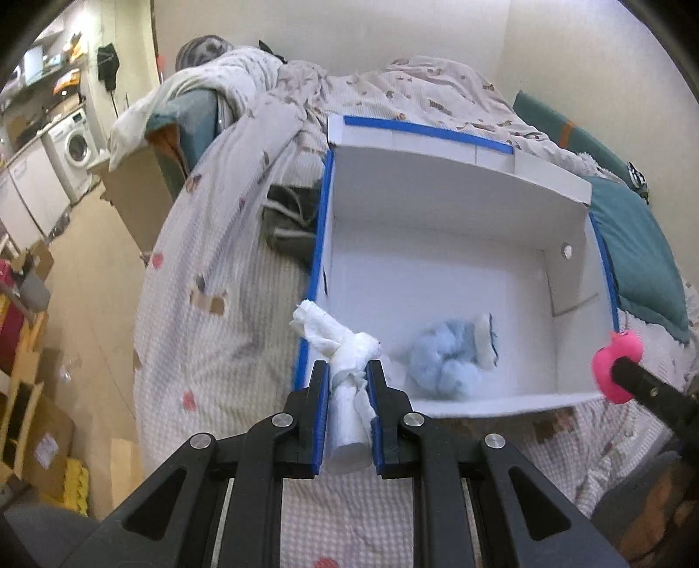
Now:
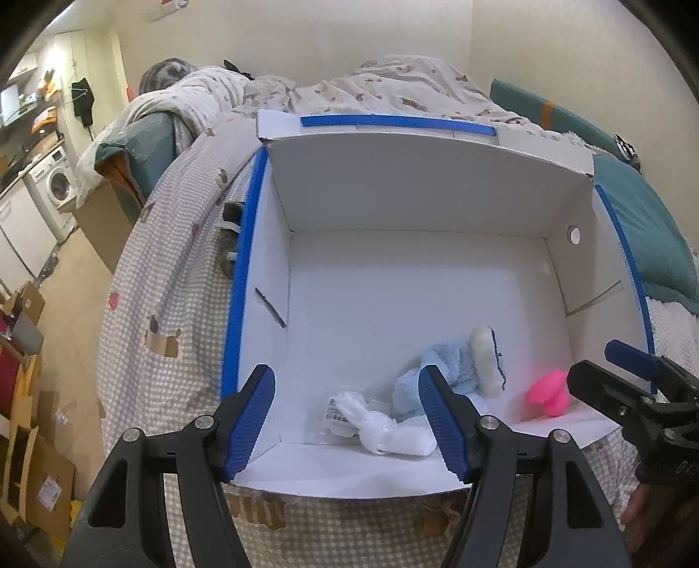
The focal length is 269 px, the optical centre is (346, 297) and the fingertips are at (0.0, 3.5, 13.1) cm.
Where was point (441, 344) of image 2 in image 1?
[452, 319]
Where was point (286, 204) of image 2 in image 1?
[337, 197]
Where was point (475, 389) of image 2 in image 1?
[472, 360]
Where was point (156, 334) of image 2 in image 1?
[202, 293]
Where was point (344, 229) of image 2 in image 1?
[378, 223]
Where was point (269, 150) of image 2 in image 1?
[335, 154]
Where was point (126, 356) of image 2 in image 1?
[172, 311]
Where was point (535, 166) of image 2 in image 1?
[539, 193]
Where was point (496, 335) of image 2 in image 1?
[494, 320]
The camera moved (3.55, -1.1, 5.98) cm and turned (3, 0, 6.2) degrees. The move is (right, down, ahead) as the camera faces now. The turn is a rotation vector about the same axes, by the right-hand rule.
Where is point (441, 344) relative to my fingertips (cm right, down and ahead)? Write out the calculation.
Same point in image 1: (452, 319)
Lens distortion: too large to triangulate
Estimated depth: about 21.6 cm
Right of the camera: about 8.0 cm
Down from the camera: about 4.0 cm
Offset = (right, down, depth) - fingertips = (8.0, 4.0, 21.6) - (0.0, 3.5, 13.1) = (8.0, 0.5, 8.5) cm
Would closing now pinch that exact spot? no
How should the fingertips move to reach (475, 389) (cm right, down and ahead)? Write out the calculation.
Same point in image 1: (472, 360)
Lens distortion: too large to triangulate
Estimated depth: about 20.1 cm
Right of the camera: about 10.9 cm
Down from the camera: about 7.9 cm
Offset = (right, down, depth) - fingertips = (10.9, 7.9, 20.1) - (0.0, 3.5, 13.1) = (10.9, 4.4, 7.0) cm
Would closing now pinch that exact spot? no
